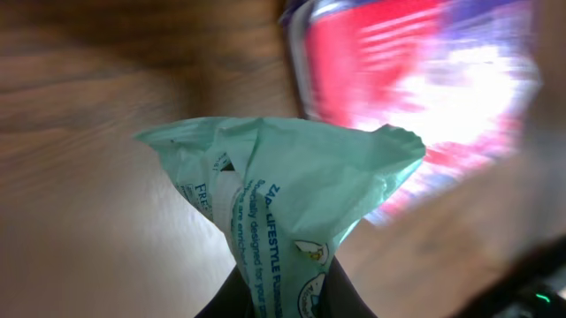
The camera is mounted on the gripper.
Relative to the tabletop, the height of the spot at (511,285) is 0.015 m.
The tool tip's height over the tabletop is 0.092 m.
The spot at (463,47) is 0.000 m above the tabletop.
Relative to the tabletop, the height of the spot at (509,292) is 0.018 m.
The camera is 0.161 m above the tabletop.
